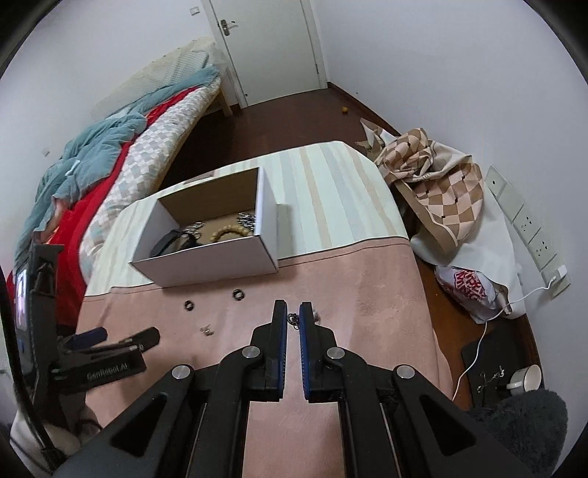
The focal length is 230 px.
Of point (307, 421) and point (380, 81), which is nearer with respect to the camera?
point (307, 421)

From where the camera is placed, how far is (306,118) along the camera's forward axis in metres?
1.483

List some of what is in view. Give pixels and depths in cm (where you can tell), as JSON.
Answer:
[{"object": "bed", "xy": [110, 146], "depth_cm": 57.9}, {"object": "striped cream cloth", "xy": [330, 191], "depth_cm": 31.8}, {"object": "checkered bag", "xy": [434, 183], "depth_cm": 59.7}, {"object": "mug", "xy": [527, 377]}, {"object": "white cardboard box", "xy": [206, 265], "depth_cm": 23.9}]

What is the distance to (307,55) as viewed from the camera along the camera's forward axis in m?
1.588

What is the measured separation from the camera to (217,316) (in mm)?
244

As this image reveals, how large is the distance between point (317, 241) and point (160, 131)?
89.1cm

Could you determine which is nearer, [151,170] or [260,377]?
[260,377]

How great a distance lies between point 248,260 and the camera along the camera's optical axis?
0.238m

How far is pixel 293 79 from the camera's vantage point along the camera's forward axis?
1799mm

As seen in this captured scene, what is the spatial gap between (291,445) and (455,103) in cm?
96.5

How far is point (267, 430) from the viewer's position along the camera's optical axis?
16.2 cm

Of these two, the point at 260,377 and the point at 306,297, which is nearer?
the point at 260,377

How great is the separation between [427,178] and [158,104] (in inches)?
74.70

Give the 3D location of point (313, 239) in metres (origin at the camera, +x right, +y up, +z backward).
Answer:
(0.026, 0.012, -0.278)

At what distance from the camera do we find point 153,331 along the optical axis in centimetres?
16.8

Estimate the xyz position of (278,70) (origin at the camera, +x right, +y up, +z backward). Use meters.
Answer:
(-0.138, 1.751, -1.694)

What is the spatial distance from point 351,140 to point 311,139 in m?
0.245

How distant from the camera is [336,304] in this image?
225mm
